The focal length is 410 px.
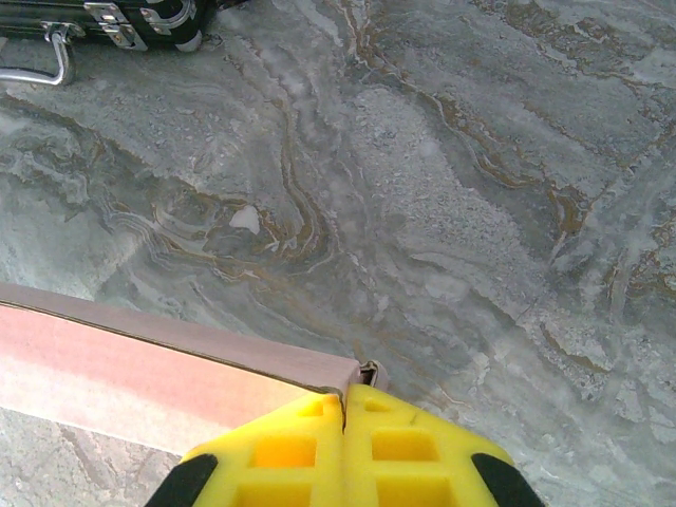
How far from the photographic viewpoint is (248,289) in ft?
0.84

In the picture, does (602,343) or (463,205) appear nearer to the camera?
(602,343)

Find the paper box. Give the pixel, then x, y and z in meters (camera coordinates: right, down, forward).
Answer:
[158, 386], at (-0.049, 0.036, 0.111)

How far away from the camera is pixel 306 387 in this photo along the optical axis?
96 mm

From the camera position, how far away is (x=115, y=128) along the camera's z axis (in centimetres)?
31.0

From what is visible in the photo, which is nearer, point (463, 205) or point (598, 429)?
point (598, 429)

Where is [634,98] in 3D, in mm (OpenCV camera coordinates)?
(187, -99, 259)

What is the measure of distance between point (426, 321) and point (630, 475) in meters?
0.12

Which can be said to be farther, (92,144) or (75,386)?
(92,144)

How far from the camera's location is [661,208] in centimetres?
23.6

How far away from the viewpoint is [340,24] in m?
0.31

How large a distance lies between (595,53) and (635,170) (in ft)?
0.29

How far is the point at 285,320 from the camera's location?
0.811 feet

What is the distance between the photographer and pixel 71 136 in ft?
1.03

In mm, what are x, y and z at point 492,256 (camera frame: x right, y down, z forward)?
(90, 1, 242)

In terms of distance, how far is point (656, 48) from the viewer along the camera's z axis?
0.27 m

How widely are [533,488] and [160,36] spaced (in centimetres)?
37.2

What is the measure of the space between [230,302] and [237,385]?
6.21 inches
